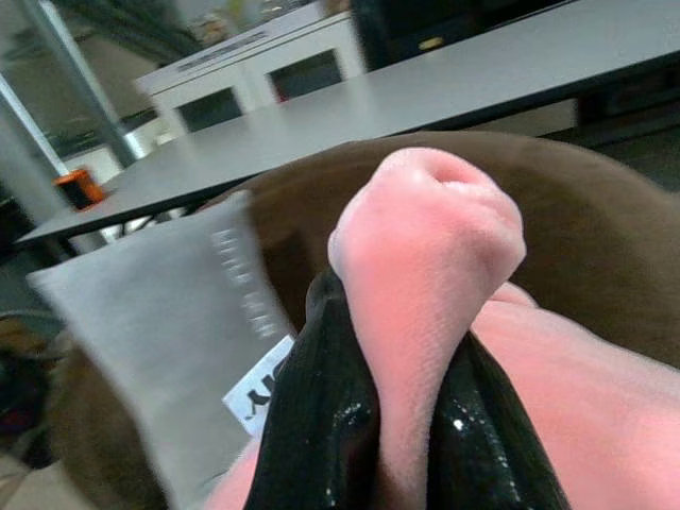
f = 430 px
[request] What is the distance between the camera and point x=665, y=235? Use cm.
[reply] 40.4 centimeters or so.
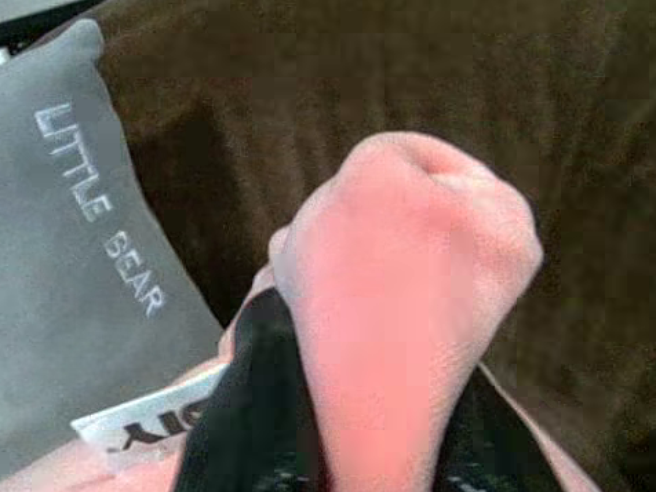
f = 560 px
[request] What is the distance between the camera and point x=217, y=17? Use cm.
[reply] 44.5 centimeters or so.
